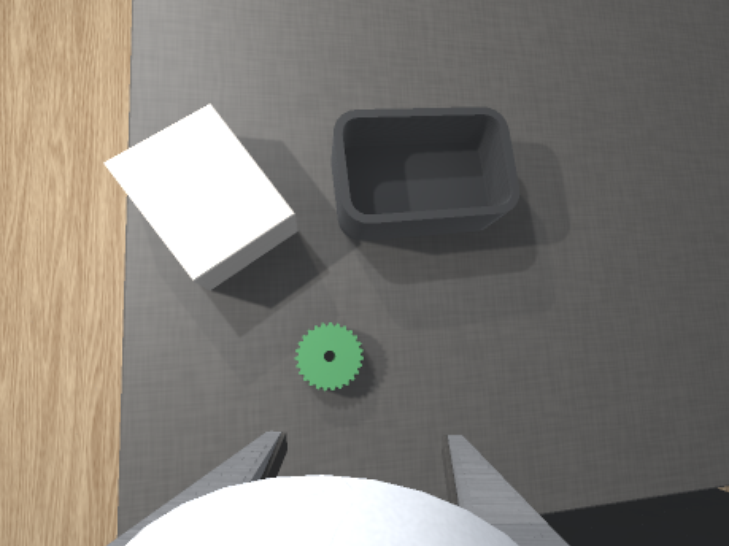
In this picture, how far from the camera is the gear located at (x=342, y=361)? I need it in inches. 12
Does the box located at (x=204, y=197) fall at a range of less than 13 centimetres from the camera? No
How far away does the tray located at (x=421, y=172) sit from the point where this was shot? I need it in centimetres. 36
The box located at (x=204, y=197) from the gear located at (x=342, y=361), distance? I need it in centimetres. 14
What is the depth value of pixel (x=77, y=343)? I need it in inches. 42
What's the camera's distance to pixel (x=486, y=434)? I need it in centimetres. 33
